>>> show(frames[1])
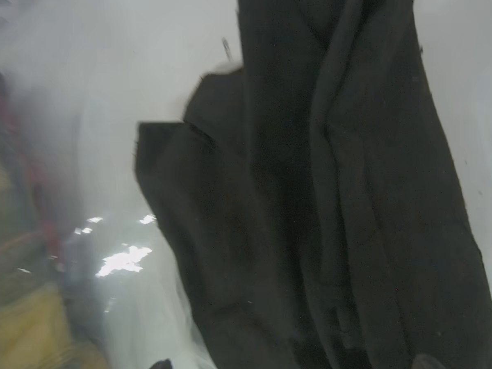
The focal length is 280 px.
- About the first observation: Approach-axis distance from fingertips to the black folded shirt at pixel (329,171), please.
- 3.2 in
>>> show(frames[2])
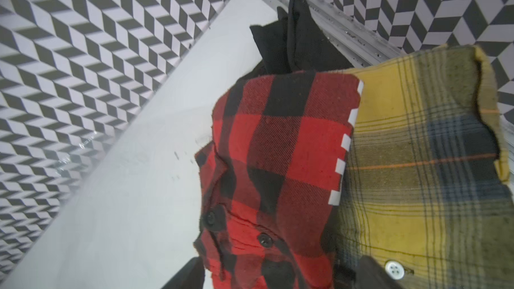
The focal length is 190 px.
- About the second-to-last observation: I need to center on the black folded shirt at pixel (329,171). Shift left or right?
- right
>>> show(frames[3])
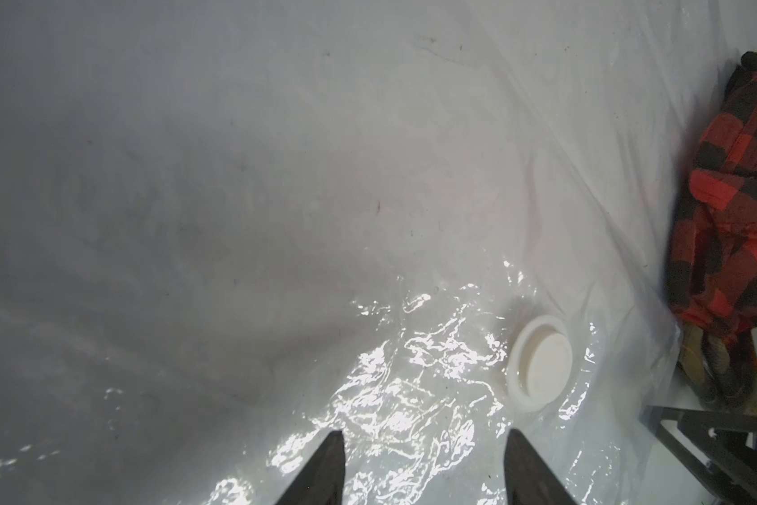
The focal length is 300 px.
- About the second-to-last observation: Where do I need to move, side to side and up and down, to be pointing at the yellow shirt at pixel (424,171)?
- right: 3.9 in; up: 1.0 in
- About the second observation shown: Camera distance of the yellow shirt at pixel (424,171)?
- 4.6 in
